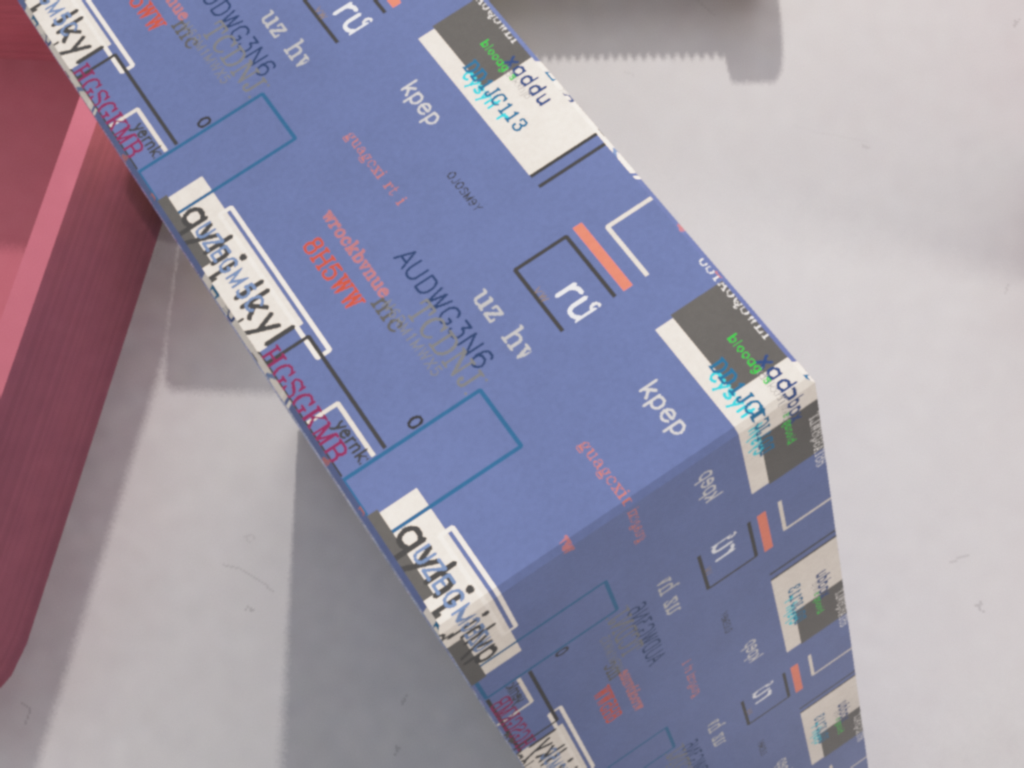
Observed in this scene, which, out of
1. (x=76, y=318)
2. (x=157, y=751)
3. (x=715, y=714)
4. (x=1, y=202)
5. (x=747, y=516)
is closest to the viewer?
(x=747, y=516)

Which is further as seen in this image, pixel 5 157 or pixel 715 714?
pixel 5 157

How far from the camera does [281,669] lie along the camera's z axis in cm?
47.0

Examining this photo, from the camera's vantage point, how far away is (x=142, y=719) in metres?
0.471

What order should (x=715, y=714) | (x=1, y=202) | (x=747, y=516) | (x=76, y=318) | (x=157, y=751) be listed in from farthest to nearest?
(x=1, y=202) → (x=76, y=318) → (x=157, y=751) → (x=715, y=714) → (x=747, y=516)

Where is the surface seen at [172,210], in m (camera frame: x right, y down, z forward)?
(-0.048, -0.025, 0.280)

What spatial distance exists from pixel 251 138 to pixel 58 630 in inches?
9.34

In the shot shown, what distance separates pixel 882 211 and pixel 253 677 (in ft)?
0.635

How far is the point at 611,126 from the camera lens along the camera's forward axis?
1.721 ft

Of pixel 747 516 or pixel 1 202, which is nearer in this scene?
pixel 747 516

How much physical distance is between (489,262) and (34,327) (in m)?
0.240

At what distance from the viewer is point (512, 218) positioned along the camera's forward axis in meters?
0.268

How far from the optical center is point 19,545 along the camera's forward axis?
47.9cm

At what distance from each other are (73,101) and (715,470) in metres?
0.357

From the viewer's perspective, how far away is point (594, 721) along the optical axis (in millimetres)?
292

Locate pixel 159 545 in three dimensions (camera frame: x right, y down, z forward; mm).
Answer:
(-88, 40, 493)

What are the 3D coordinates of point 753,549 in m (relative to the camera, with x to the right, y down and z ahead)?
(0.034, 0.023, 0.277)

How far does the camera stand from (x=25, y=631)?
48.6 centimetres

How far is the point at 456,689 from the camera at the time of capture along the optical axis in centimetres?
45.9

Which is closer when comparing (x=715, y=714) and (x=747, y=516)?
(x=747, y=516)

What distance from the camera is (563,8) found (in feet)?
1.792

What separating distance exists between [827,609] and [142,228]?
27.3cm

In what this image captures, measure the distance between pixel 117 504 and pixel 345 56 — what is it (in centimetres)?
24.0
